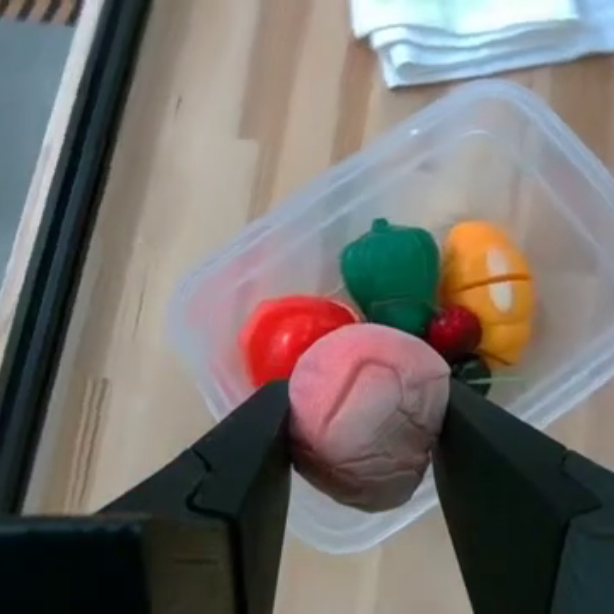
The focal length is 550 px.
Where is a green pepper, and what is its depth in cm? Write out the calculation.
Location: (389, 261)
Endpoints: (339, 260), (436, 287)
Size in the image = √((436 - 339)² + (287 - 260)²) = 101 px
True size ≈ 4.7 cm
Distance = focal length · true size / size in the image = 550 · 4.7 / 101 = 25.6 cm
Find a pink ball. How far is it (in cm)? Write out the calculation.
Location: (370, 374)
Endpoints: (334, 497), (390, 328)
Size in the image = √((390 - 334)² + (497 - 328)²) = 178 px
True size ≈ 3.0 cm
Distance = focal length · true size / size in the image = 550 · 3.0 / 178 = 9.3 cm
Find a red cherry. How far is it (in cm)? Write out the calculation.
Location: (454, 335)
Endpoints: (436, 315), (475, 349)
Size in the image = √((475 - 436)² + (349 - 315)²) = 52 px
True size ≈ 2.3 cm
Distance = focal length · true size / size in the image = 550 · 2.3 / 52 = 24.3 cm
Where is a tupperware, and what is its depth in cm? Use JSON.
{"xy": [483, 159], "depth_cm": 30.1}
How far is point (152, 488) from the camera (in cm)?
6.3
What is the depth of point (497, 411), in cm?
8.9
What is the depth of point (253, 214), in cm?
30.4
